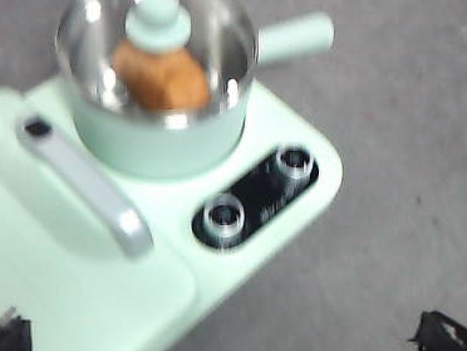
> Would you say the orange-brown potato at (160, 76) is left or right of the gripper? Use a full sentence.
The side of the gripper that the orange-brown potato at (160, 76) is on is the left.
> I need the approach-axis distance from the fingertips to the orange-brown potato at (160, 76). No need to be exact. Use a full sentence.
Ignoring sideways offset, the orange-brown potato at (160, 76) is ahead of the fingertips along the gripper's pointing direction by 338mm.
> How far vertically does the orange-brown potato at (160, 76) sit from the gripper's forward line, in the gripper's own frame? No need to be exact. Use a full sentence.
The tool-frame vertical offset from the gripper line to the orange-brown potato at (160, 76) comes out to 4mm up.
